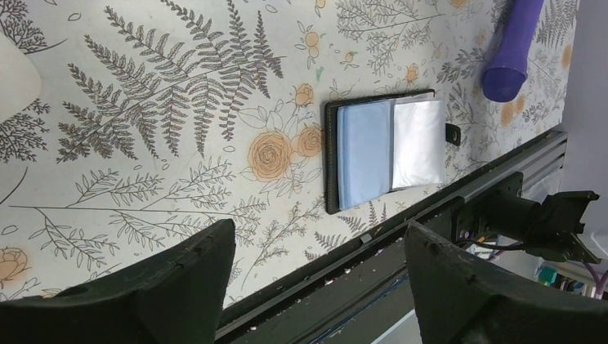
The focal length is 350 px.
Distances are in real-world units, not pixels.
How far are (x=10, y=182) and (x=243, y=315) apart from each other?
19.2 cm

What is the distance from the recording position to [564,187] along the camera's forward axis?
2.347ft

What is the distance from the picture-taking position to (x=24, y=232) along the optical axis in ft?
0.659

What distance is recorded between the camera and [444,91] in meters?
0.406

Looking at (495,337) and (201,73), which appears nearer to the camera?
(495,337)

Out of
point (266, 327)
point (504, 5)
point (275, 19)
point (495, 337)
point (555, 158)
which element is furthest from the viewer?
point (555, 158)

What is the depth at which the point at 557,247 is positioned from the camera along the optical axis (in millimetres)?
418

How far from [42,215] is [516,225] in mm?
522

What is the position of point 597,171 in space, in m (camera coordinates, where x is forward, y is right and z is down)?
(0.657, 0.579, -0.002)

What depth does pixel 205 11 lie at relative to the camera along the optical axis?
232 mm

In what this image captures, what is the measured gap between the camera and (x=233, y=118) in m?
0.259

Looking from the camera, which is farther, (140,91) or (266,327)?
(266,327)

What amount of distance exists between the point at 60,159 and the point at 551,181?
2.600 ft

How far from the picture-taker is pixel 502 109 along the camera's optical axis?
49.9cm

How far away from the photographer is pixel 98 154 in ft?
0.702

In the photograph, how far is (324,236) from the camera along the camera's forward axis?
33.8cm

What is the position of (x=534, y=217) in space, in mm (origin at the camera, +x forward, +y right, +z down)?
(456, 313, 62)

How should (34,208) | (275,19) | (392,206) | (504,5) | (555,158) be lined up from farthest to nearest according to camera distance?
(555,158), (504,5), (392,206), (275,19), (34,208)

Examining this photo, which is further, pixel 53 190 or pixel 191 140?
pixel 191 140

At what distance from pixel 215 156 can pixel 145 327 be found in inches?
7.43

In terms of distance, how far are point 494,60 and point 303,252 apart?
1.100 feet

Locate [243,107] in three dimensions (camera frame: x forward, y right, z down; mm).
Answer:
(262, -44, -47)

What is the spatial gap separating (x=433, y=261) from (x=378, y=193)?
25.2 centimetres
